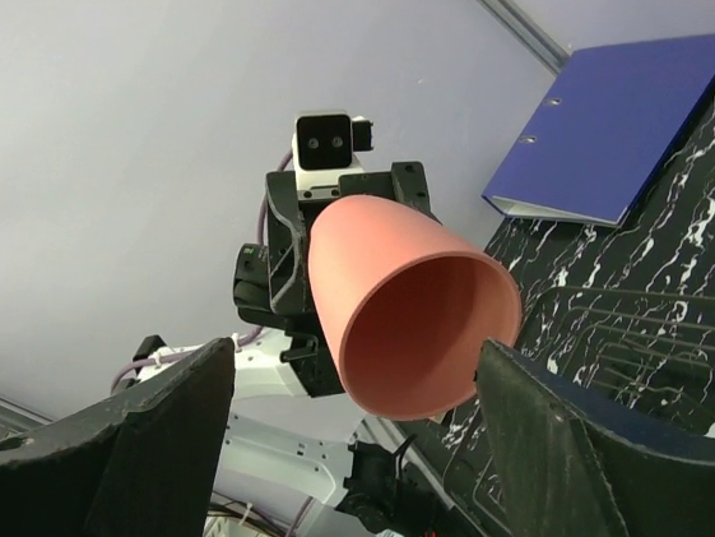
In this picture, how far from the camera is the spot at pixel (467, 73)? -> 0.906 metres
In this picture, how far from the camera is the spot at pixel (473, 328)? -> 0.217 metres
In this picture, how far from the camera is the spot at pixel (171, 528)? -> 0.098 metres
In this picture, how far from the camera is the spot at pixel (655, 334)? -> 0.536 metres
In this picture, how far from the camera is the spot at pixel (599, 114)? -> 0.785 metres
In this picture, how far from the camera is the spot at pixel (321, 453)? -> 0.597 metres
